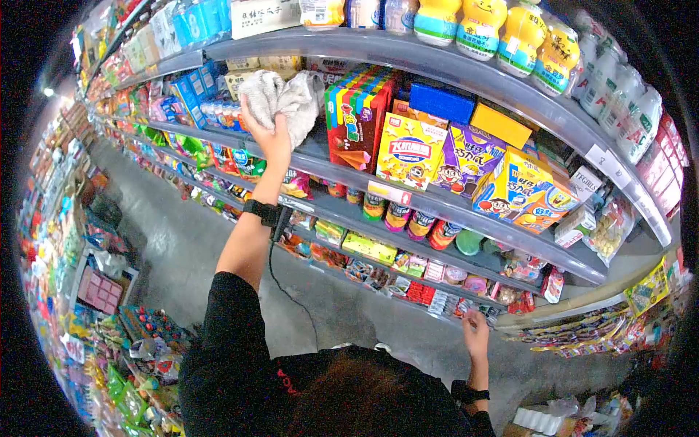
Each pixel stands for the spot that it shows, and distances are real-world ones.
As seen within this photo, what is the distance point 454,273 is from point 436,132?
728 mm

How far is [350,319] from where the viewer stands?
3.943 ft

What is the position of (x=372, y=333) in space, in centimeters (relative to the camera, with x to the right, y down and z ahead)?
(8.7, 67.4, 116.6)

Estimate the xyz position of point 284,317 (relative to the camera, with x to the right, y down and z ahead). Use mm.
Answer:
(-458, 634, 1258)

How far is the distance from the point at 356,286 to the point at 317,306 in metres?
0.292

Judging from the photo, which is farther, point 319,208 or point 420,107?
point 319,208

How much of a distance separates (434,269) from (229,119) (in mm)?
941

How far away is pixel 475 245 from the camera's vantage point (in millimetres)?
628

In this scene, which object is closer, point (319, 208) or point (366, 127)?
point (366, 127)

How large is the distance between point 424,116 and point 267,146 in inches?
10.89

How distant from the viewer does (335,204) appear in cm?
72.3

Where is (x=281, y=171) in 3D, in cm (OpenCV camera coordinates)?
(-13.0, -7.7, 36.4)

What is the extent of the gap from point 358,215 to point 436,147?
1.323 feet

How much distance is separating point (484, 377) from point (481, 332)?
0.358 feet

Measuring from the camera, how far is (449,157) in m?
0.381

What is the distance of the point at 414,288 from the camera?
3.474 feet

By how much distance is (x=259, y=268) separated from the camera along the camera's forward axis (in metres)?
0.328

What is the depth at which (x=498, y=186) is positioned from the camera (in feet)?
1.130

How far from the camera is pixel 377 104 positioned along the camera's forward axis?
0.321m

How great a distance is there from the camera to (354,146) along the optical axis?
0.414 m
